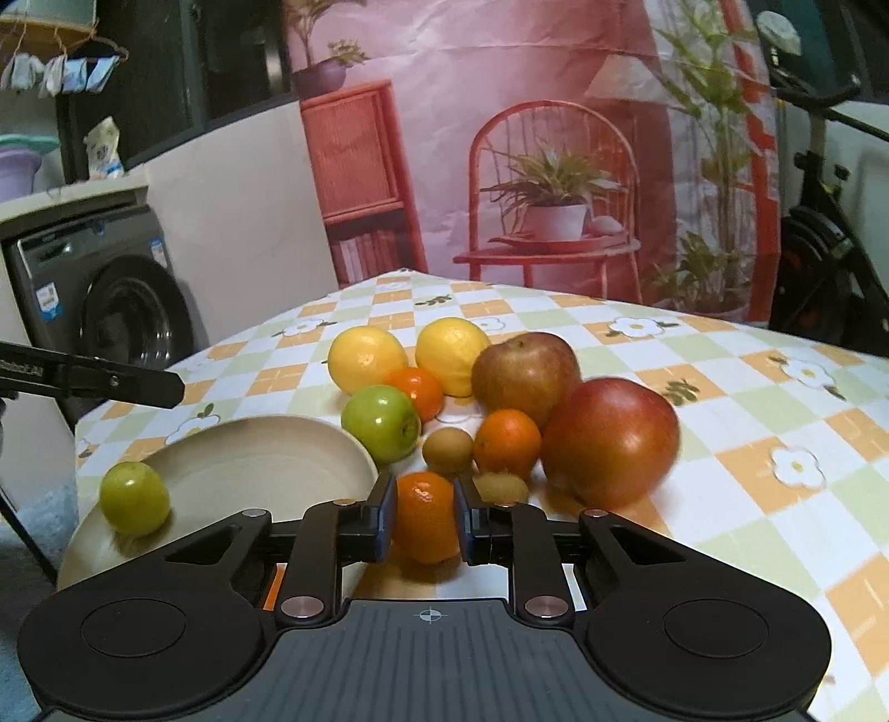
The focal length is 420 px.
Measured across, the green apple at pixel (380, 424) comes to 4.7 cm.
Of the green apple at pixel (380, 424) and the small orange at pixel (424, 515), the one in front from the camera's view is the small orange.
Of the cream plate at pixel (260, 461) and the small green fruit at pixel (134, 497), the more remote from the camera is the cream plate.
